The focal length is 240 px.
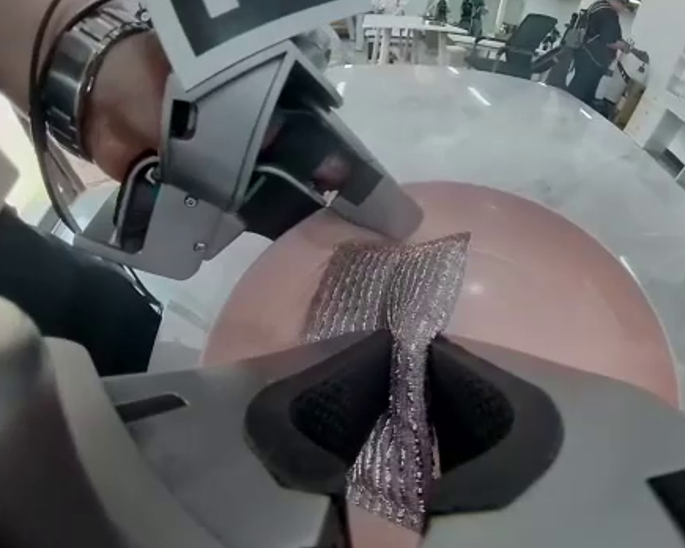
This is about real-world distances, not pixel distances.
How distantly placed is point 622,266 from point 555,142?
0.799ft

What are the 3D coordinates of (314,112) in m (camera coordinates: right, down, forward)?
(-0.014, -0.059, 0.078)

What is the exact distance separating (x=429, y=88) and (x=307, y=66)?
0.401 meters

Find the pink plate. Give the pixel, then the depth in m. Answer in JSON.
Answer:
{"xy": [572, 296], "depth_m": 0.118}

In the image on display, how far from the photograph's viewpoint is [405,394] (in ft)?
0.359

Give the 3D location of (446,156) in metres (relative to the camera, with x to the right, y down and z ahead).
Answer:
(0.108, -0.124, 0.217)

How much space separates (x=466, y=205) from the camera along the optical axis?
0.499ft

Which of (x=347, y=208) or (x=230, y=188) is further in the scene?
(x=347, y=208)

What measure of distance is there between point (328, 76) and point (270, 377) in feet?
1.742

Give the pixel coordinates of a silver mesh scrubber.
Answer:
(394, 284)

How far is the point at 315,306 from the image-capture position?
0.153 metres

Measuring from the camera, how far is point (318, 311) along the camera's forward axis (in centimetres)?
15.1

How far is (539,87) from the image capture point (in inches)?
12.91

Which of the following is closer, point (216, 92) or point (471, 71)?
point (216, 92)

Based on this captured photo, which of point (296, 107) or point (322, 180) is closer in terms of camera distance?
point (296, 107)

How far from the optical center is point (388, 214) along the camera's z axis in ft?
0.409

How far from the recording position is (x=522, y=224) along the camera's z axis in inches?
5.51

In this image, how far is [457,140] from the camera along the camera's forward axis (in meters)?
0.229

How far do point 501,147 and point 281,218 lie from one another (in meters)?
0.265
